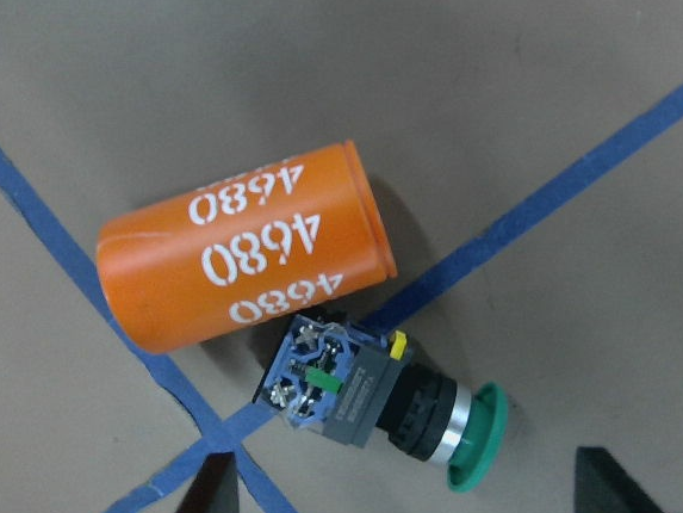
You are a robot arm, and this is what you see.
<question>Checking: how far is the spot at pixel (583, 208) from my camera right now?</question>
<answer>7.7 inches</answer>
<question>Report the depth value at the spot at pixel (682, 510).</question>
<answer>8.1 inches</answer>
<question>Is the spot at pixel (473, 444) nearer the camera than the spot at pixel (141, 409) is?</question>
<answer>yes</answer>
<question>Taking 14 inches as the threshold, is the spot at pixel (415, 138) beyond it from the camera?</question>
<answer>no</answer>
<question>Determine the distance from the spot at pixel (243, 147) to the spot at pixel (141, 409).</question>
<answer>4.1 inches</answer>
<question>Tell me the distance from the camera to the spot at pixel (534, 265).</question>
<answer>7.8 inches</answer>
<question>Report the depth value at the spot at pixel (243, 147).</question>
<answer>7.7 inches</answer>
